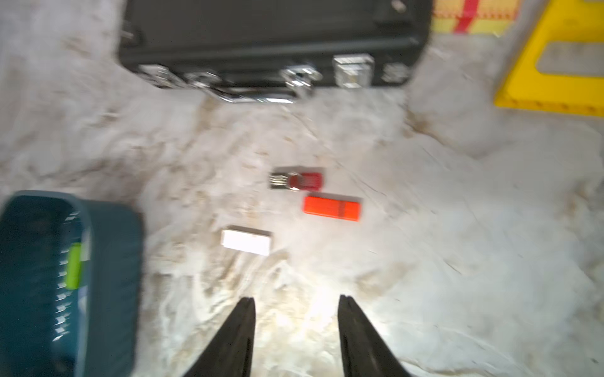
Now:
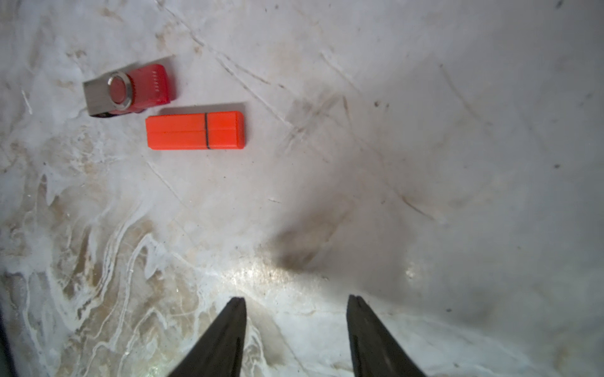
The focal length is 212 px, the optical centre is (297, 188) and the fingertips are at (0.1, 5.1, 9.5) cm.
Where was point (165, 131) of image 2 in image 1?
[316, 205]
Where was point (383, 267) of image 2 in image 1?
[434, 297]
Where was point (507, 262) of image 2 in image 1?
[500, 301]
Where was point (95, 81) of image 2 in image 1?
[281, 173]
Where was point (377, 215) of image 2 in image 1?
[431, 267]
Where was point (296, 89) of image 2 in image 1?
[391, 197]
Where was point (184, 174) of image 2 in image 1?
[317, 228]
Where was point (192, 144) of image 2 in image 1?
[330, 214]
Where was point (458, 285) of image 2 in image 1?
[474, 312]
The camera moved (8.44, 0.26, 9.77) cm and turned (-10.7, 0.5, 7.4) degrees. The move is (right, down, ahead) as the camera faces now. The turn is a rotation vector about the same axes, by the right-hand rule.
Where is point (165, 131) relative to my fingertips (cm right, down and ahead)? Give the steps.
Match in image 1: (316, 205)
Lens distortion: small
Without the rotation = (316, 205) rotated by (10.7, -0.5, -7.4) degrees = (314, 163)
Shift in x = 314 - 165 = 149 px
Pixels from centre = 314 - 297 = 17 px
Depth = (focal length * move right - pixels from centre * move ahead) / shift = (212 * 8.44 - 17 * 9.77) / 149 = (1789.28 - 166.09) / 149 = 1623.19 / 149 = 10.9 cm
Right of the camera ≈ -6.8 cm
Down from the camera ≈ -2.7 cm
From the fingertips = (right, down, depth) - fingertips = (-6.8, -2.7, 10.9) - (0.1, 5.1, 9.5) = (-6.9, -7.8, 1.4) cm
Between the fingers? no
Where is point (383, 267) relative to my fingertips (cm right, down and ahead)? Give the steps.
Match in image 1: (434, 297)
Lens distortion: small
Without the rotation = (434, 297) rotated by (10.7, -0.5, -7.4) degrees = (432, 234)
Shift in x = 432 - 383 = 49 px
Pixels from centre = 432 - 297 = 135 px
Depth = (focal length * move right - pixels from centre * move ahead) / shift = (212 * 8.44 - 135 * 9.77) / 49 = (1789.28 - 1318.95) / 49 = 470.33 / 49 = 9.6 cm
Right of the camera ≈ 3.9 cm
Down from the camera ≈ 3.3 cm
From the fingertips = (right, down, depth) - fingertips = (3.9, 3.3, 9.6) - (0.1, 5.1, 9.5) = (3.8, -1.8, 0.1) cm
Between the fingers? maybe
